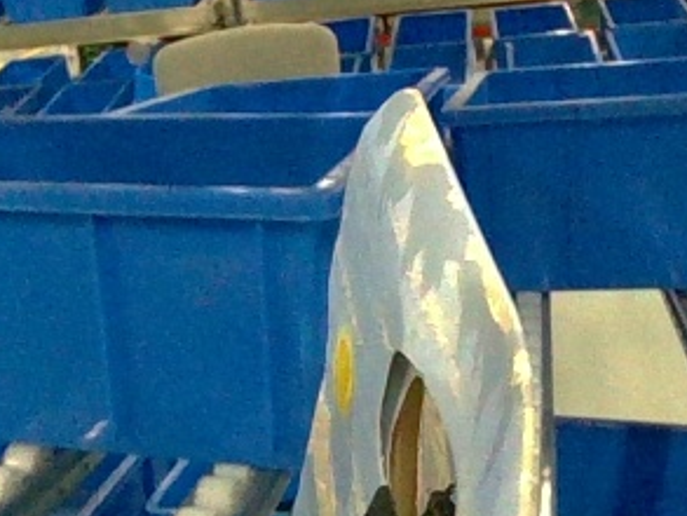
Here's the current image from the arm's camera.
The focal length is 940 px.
The depth of point (648,83) is 110.8 cm.
From the lens, point (610,245) is about 83.7 cm away.
The vector from point (610,245) to point (188,306) has a length of 44.1 cm.
